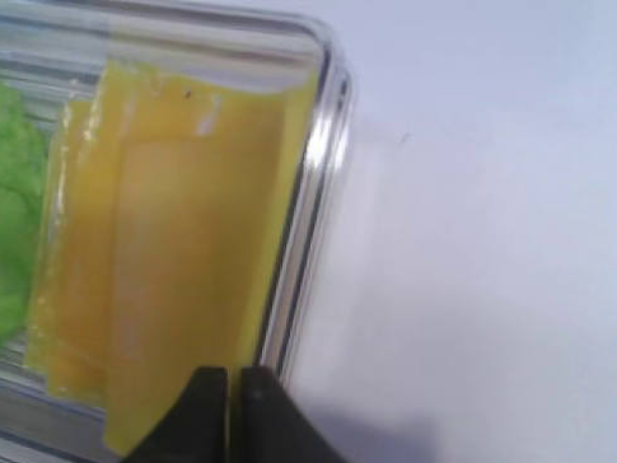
Seen from the wrist camera, the cheese @ x=181, y=228 is offset from the fingertips by 0.5 inches left.
Measured along the approach axis, the fingertips are short of the cheese @ x=181, y=228 by 2.0 inches.
